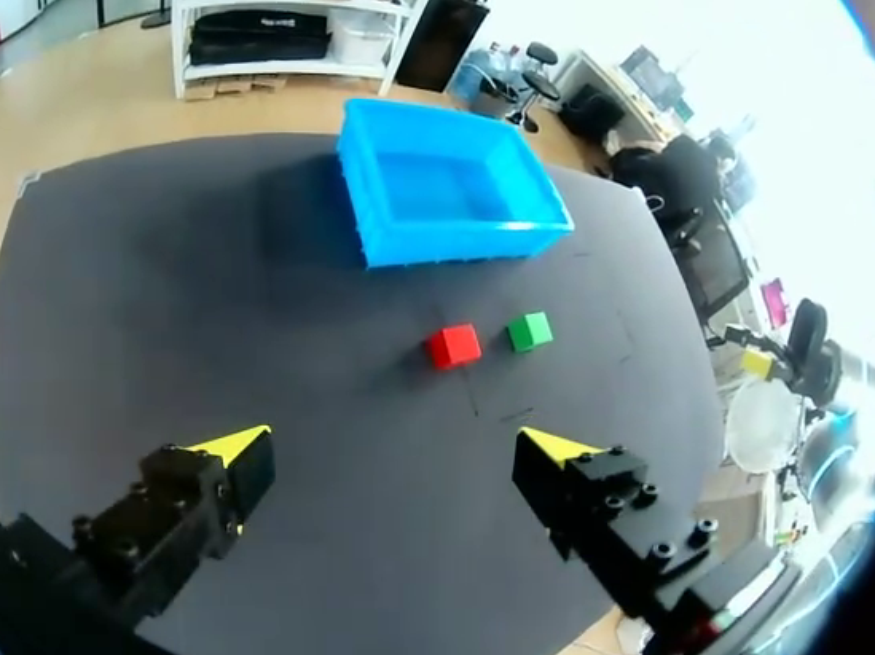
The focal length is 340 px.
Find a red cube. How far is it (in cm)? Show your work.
Pixel: (453, 346)
Endpoints: (431, 354), (476, 338)
Apparent size = sqrt((476 - 431)^2 + (354 - 338)^2) = 48 px
Physical size ≈ 4.0 cm
Depth = focal length * physical size / apparent size = 340 * 4.0 / 48 = 28.3 cm
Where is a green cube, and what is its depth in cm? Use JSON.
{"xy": [531, 330], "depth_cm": 29.8}
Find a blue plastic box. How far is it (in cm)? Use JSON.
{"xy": [447, 184], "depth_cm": 37.5}
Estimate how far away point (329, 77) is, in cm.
151.9
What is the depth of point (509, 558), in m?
0.235
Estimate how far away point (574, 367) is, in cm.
34.0
